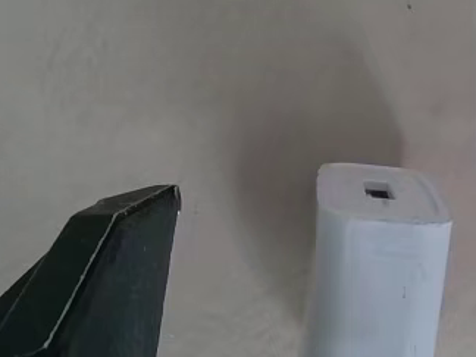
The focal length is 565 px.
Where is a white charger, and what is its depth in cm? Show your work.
Location: (374, 307)
Edge pixels: (306, 312), (437, 326)
Span in pixels = sqrt((437 - 306)**2 + (326 - 312)**2) = 132 px
Actual span ~ 2.3 cm
Depth = focal length * actual span / span in pixels = 565 * 2.3 / 132 = 9.8 cm
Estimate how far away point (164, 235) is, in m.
0.10
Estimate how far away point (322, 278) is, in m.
0.10
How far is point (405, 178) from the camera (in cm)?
11.2
